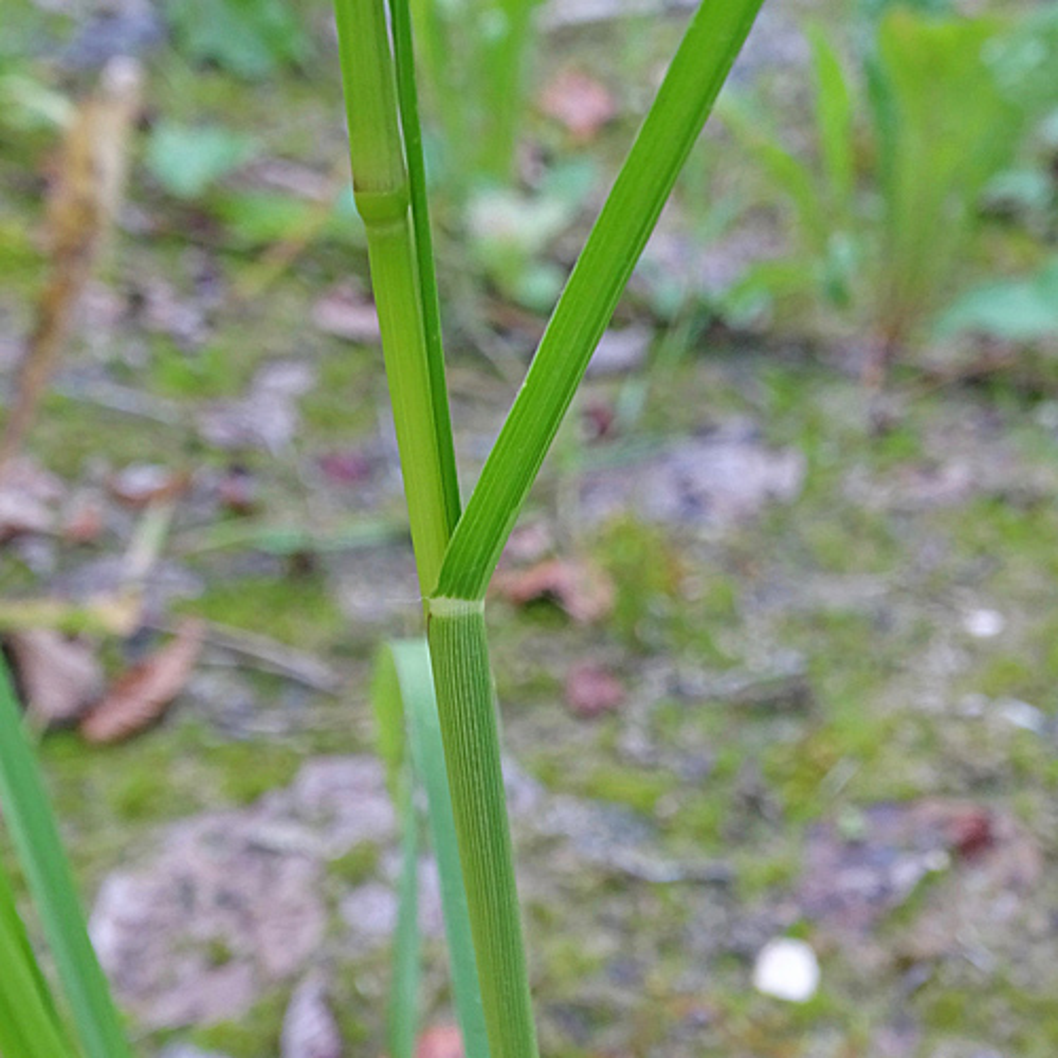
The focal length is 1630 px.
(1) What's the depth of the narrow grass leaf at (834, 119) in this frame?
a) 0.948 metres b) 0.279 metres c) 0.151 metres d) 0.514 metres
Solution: d
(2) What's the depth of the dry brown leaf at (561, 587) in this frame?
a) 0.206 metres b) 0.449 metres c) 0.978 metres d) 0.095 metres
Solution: b
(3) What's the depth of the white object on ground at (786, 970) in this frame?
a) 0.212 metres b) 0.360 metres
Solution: b
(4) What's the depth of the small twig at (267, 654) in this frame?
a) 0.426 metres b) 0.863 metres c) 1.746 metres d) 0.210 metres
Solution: a
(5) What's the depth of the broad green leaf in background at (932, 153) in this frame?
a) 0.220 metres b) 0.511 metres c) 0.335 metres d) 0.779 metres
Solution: b
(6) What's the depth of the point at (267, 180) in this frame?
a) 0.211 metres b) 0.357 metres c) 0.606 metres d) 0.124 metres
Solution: c
